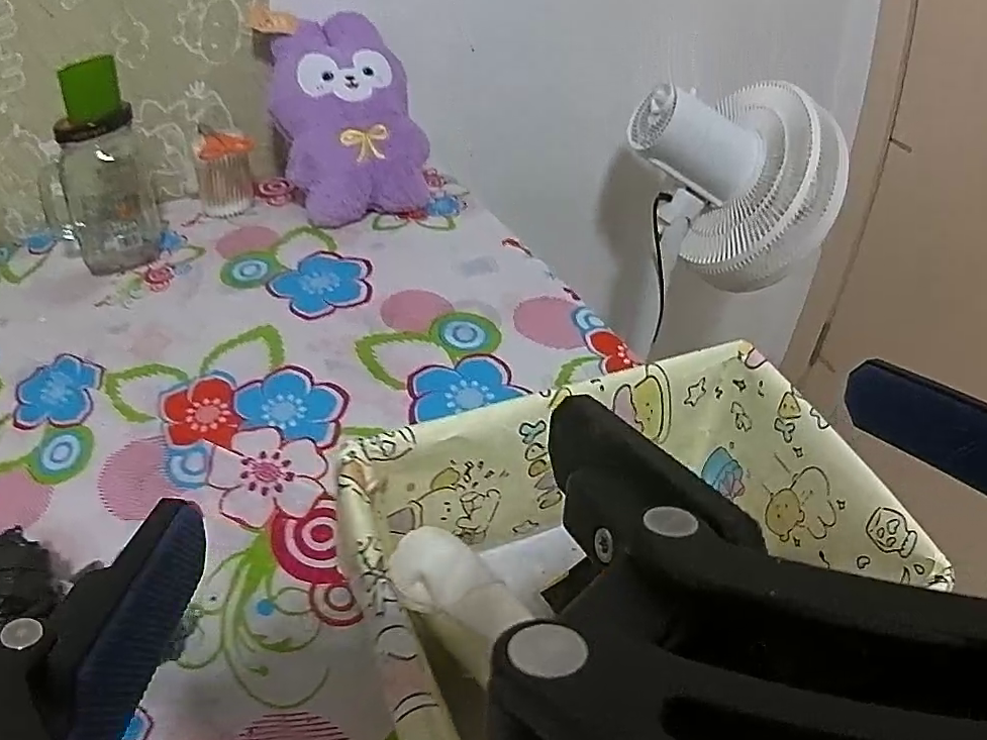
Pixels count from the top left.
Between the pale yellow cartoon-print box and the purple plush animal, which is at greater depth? The more distant is the purple plush animal.
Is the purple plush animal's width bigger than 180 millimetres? nope
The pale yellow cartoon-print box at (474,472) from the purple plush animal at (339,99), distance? That's roughly 410 millimetres.
